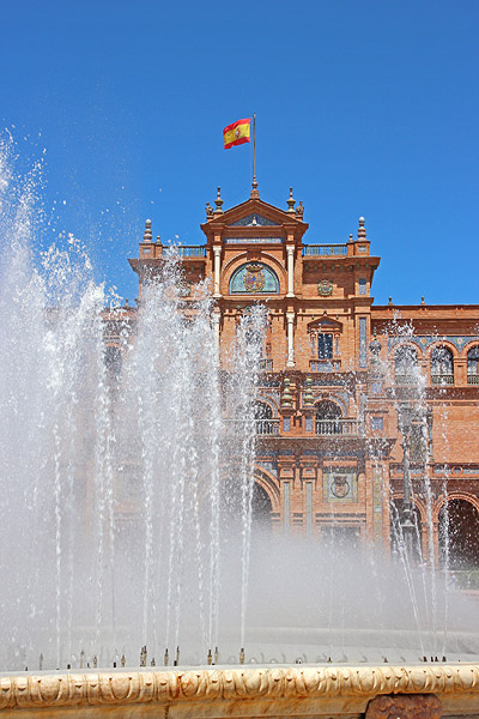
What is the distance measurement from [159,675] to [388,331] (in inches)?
1242

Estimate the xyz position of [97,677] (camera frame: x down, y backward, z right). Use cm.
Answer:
(243, -562, -109)

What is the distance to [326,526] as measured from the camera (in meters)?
24.7

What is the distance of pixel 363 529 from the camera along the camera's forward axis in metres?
24.8

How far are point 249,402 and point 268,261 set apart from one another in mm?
8901

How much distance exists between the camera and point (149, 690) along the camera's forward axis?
566cm

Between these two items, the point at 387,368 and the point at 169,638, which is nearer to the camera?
the point at 169,638

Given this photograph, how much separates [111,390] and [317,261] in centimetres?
1344

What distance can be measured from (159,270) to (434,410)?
14882mm

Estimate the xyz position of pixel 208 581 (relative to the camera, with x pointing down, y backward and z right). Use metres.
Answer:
(5.59, -18.52, -0.77)

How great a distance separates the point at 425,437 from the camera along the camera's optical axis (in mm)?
30844

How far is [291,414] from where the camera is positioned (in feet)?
82.1

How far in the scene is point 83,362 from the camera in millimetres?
25484

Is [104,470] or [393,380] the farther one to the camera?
[393,380]

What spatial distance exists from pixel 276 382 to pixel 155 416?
844 centimetres

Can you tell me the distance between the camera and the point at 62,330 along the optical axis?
17.5 m

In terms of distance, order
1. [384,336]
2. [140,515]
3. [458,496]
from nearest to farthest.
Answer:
[140,515] < [458,496] < [384,336]

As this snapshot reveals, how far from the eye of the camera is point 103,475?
22.0 meters

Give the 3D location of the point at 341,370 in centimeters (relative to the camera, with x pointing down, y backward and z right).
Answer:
(50, -3262, 454)

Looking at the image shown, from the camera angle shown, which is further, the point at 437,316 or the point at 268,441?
the point at 437,316

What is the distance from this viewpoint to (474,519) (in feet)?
104

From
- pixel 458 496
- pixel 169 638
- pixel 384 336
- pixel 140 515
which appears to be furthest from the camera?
pixel 384 336

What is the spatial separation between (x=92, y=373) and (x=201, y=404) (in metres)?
4.04
